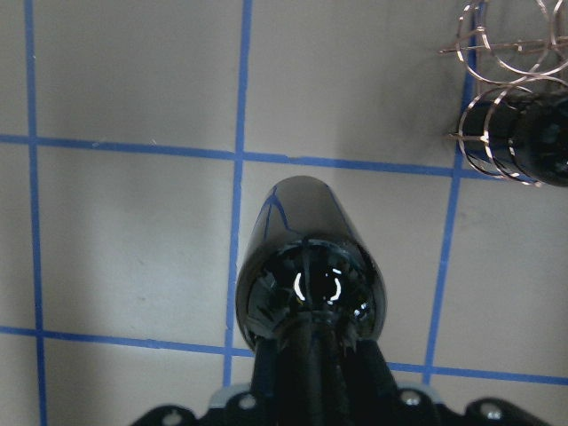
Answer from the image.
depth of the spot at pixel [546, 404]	50.3 cm.
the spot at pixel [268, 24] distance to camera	44.1 cm.
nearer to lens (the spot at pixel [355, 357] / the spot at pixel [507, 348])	The spot at pixel [355, 357].
